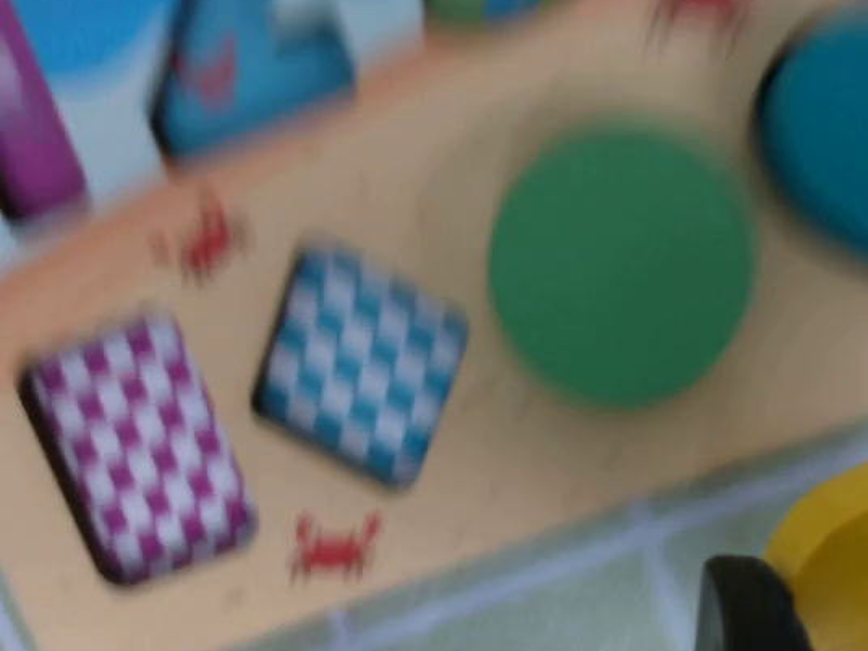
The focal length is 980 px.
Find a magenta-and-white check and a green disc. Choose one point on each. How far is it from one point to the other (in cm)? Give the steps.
Magenta-and-white check: pixel (138, 447), depth ≈ 13.6 cm
Green disc: pixel (619, 264), depth ≈ 12.2 cm
Gap across the image ≈ 6.9 cm
Depth gap = 13.6 - 12.2 = 1.4 cm
Distance = sqrt(gap across the image^2 + depth gap^2) = sqrt(6.9^2 + 1.4^2) = 7.0 cm
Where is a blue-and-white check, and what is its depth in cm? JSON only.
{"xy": [360, 361], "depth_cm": 13.3}
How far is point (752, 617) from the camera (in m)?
0.096
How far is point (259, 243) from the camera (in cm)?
13.0
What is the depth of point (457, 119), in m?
0.126
